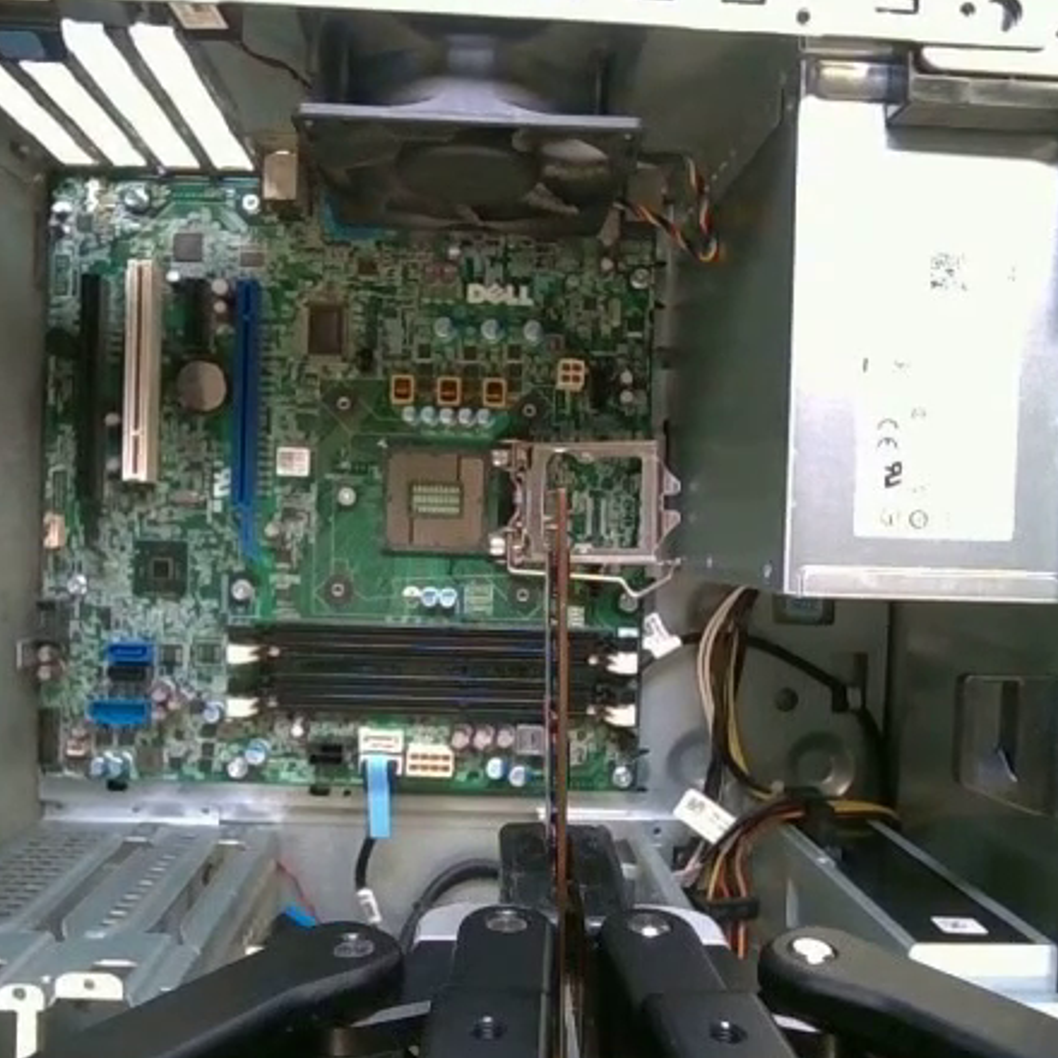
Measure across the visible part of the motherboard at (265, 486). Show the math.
True span ~ 24.5 cm
Edges: (46, 474), (661, 508)
Span in the image = sqrt((661 - 46)**2 + (508 - 474)**2) = 616 px
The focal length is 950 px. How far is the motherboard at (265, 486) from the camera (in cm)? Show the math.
Distance = focal length * true span / span in the image = 950 * 24.5 / 616 = 37.8 cm
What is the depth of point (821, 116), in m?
0.244
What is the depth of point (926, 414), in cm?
24.8
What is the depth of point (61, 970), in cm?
25.5
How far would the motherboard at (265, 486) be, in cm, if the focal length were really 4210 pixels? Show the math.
Distance = focal length * true span / span in the image = 4210 * 24.5 / 616 = 167.4 cm
